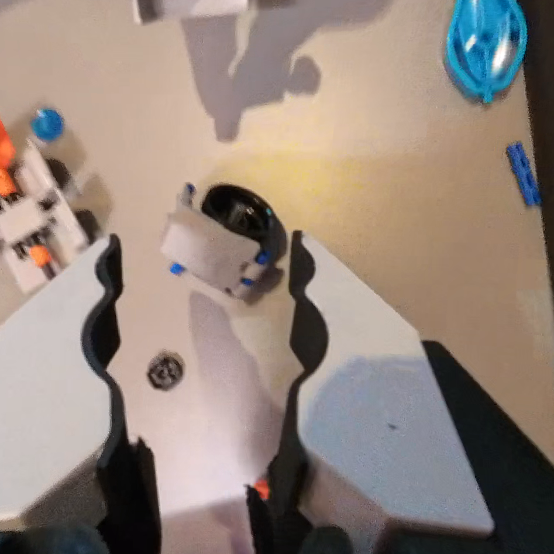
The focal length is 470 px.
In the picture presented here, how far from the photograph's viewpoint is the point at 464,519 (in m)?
0.066

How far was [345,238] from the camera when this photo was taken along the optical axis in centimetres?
20.1

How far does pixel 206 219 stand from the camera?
173mm

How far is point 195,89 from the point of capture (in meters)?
0.210

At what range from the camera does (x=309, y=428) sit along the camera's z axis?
75 millimetres

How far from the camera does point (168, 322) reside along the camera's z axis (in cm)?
20.9

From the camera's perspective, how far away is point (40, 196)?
207 mm

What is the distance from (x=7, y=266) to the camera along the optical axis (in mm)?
219

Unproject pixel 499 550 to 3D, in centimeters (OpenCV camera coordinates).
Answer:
(2.6, 3.4, 6.3)

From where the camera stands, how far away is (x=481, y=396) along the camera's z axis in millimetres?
86
